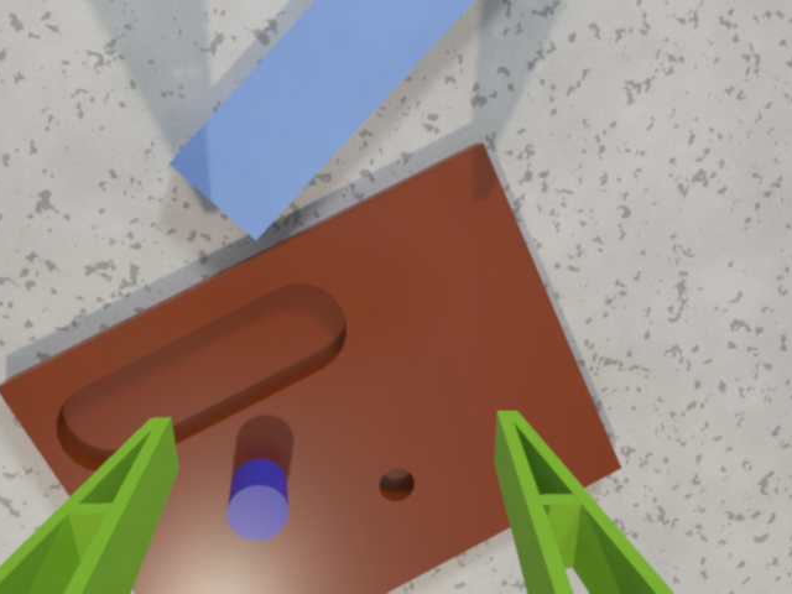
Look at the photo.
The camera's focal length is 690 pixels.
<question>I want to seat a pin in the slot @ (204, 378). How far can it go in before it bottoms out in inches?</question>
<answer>0.2</answer>
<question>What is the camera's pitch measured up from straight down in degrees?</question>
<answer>15</answer>
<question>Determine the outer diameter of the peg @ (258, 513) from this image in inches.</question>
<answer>0.7</answer>
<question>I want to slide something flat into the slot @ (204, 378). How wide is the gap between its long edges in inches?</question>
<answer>1.1</answer>
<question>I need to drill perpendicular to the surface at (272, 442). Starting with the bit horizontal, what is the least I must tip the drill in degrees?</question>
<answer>90</answer>
